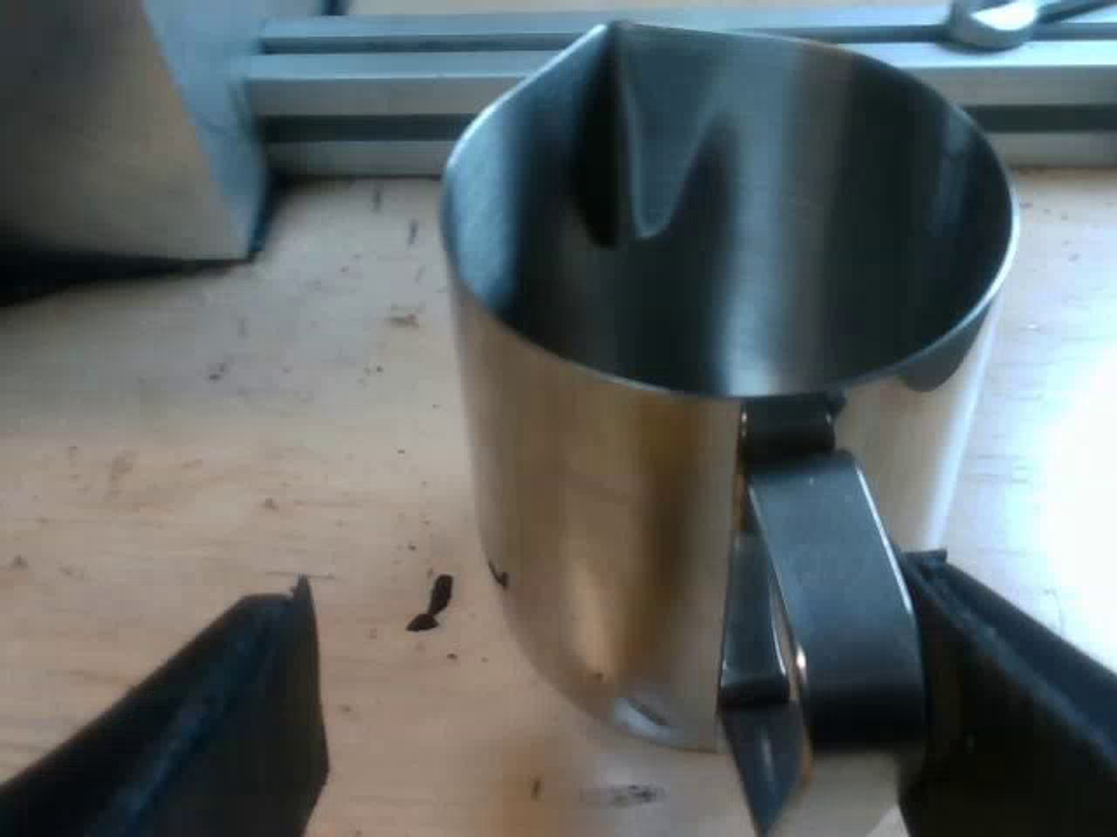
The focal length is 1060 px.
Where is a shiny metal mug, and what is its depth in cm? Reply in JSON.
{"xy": [730, 244], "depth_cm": 18.9}
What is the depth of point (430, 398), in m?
0.24
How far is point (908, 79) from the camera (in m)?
0.16
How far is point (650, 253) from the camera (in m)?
0.19
